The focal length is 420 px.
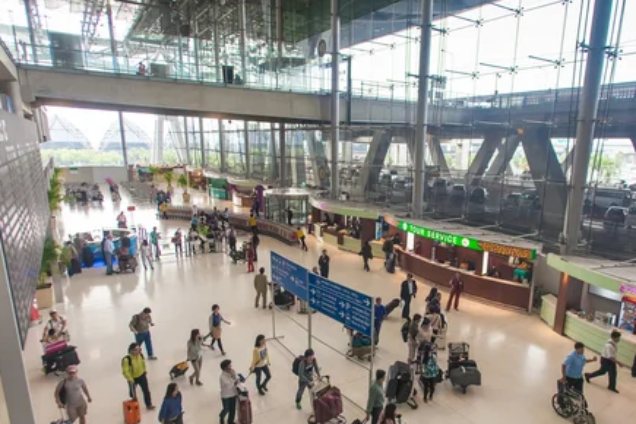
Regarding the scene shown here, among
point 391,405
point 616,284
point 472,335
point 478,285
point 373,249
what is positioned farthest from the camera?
point 373,249

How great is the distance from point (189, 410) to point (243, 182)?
26.4 m

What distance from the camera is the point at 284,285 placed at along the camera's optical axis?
9.66m

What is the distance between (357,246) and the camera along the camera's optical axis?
19.6 m

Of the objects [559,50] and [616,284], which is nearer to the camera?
[616,284]

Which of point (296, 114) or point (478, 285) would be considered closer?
point (478, 285)

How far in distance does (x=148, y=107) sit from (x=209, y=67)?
3.13 m

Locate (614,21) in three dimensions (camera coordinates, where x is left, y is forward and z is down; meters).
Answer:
(-7.70, 10.45, -4.92)

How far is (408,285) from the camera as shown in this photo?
1148 centimetres

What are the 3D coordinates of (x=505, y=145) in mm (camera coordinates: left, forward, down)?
(-6720, 14488, -2358)

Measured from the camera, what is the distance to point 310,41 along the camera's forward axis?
26.7 meters

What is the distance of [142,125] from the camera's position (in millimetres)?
64448

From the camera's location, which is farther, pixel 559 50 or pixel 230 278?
pixel 230 278

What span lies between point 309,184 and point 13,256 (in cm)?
2280

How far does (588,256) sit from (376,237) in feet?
31.3

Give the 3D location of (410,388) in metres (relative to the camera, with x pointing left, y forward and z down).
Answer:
(-1.68, 7.20, 3.20)

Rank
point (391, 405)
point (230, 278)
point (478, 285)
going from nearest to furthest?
point (391, 405) < point (478, 285) < point (230, 278)

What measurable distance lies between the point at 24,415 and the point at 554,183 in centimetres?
1351

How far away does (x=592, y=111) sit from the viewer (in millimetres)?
10188

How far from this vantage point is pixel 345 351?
9.73 m

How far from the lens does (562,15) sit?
13.1m

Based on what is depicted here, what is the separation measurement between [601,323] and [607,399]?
2.67 meters

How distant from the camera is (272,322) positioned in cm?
1098
